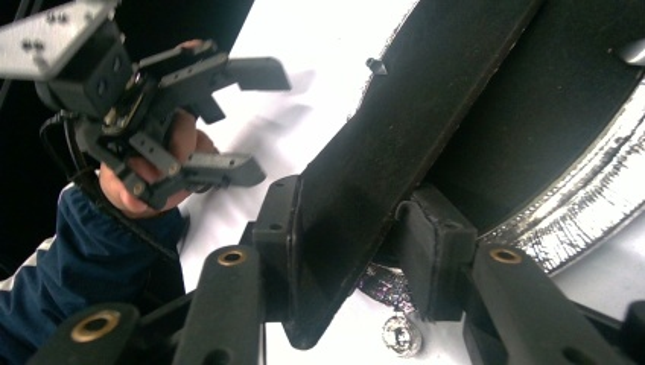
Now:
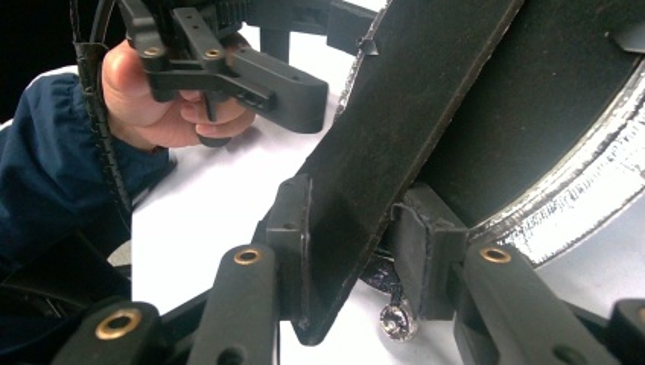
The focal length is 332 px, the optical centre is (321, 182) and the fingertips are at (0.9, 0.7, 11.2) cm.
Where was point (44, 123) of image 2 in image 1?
[78, 224]
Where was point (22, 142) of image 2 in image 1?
[66, 243]
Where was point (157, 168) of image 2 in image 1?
[172, 224]
